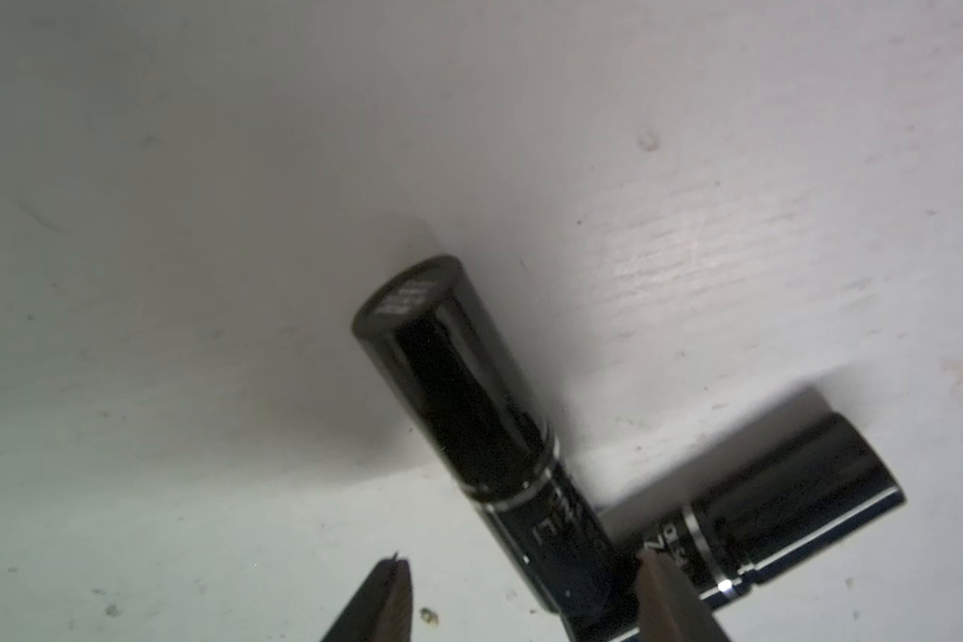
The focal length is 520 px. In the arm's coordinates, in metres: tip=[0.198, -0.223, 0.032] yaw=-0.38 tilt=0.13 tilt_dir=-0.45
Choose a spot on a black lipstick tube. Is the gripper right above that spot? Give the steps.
Black lipstick tube: at (422, 328)
Where the gripper would land: (525, 553)
Error right in the picture: about -0.014 m
Error up in the picture: about 0.047 m
Picture right, in the arm's axes = (cos(yaw), sin(yaw)) = (cos(-0.38), sin(-0.38)) = (0.929, -0.371)
Picture up, in the arm's axes = (-sin(yaw), cos(yaw)) = (0.371, 0.929)
Move = error right * picture right + error up * picture up = -0.014 * (0.929, -0.371) + 0.047 * (0.371, 0.929) = (0.004, 0.049) m
New position = tip + move = (0.198, -0.223) + (0.004, 0.049) = (0.202, -0.174) m
Distance to move = sqrt(0.004^2 + 0.049^2) = 0.049 m
Lined up (within 0.02 m)? 0.049 >= 0.02, so no
